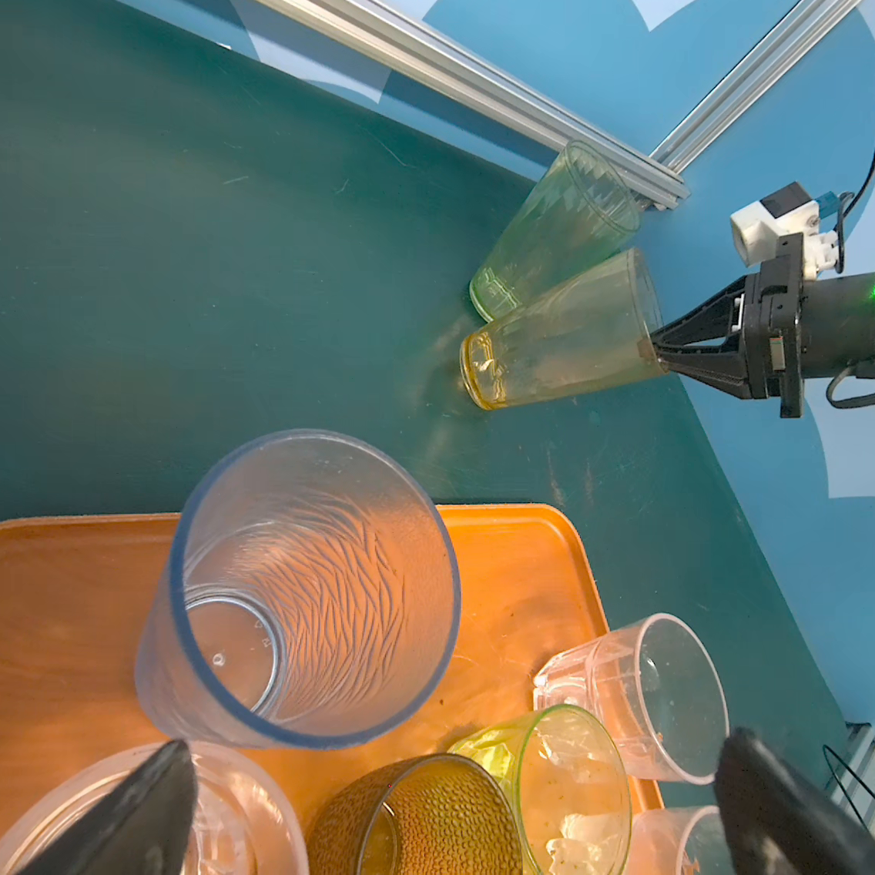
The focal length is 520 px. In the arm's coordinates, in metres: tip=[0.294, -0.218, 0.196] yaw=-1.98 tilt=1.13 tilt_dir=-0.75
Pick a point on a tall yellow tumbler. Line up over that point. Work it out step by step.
Tall yellow tumbler: pixel (559, 343)
Spot straight below the gripper: (274, 783)
Offset right in the picture ≈ 0.166 m
Offset up in the picture ≈ 0.263 m
Picture right, in the arm's axes = (cos(yaw), sin(yaw)) = (cos(-1.98), sin(-1.98)) = (-0.398, -0.917)
Picture up, in the arm's axes = (-sin(yaw), cos(yaw)) = (0.917, -0.398)
Move = offset right × picture right + offset up × picture up = 0.166 × (-0.398, -0.917) + 0.263 × (0.917, -0.398) = (0.175, -0.257) m
Goal = tip + move = (0.294, -0.218) + (0.175, -0.257) = (0.469, -0.475) m
Length of the move = √(0.175² + (-0.257)²) = 0.311 m
Already lined up (within 0.02 m)? 0.311 ≥ 0.02, so no
